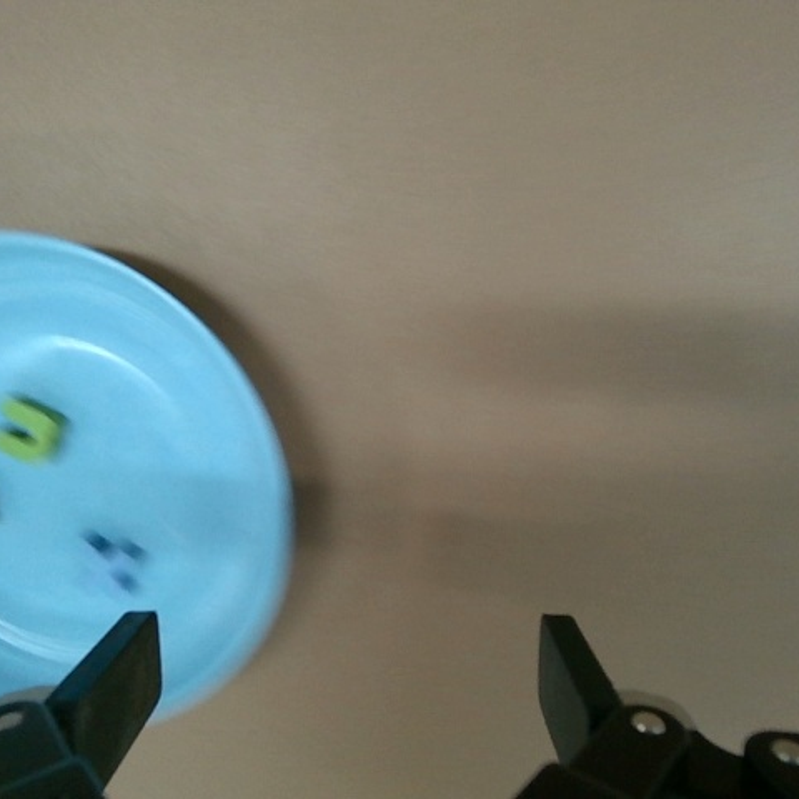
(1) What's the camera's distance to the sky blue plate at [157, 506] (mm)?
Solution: 263
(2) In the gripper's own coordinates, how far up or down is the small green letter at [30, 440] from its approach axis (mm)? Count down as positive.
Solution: -40
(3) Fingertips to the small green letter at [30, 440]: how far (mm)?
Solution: 171
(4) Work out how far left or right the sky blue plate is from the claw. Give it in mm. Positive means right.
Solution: -85
